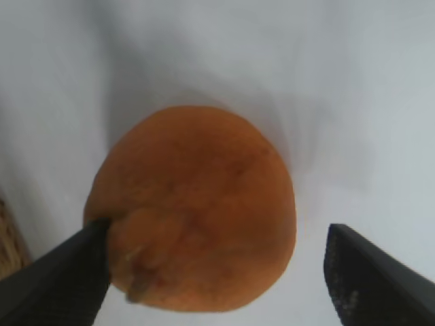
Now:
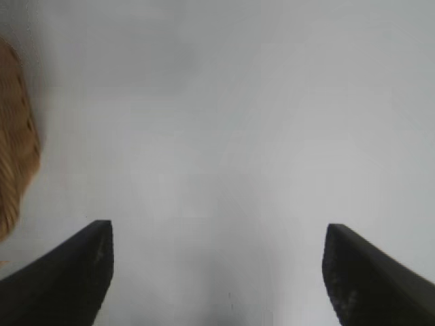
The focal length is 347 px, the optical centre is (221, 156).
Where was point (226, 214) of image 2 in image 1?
out of view
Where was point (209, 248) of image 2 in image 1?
out of view
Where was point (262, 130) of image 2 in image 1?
out of view
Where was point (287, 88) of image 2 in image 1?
out of view
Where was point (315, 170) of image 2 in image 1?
out of view
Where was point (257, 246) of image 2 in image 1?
out of view
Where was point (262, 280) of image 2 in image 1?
out of view
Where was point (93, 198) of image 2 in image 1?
out of view
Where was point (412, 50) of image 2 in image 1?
out of view
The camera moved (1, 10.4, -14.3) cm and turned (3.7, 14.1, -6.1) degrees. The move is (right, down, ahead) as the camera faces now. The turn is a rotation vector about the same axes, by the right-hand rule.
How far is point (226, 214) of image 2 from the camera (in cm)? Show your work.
Same point in image 1: out of view, so can't triangulate
Depth ≈ 33.7 cm
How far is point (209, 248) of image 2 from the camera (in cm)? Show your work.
Same point in image 1: out of view, so can't triangulate
Depth ≈ 34.6 cm
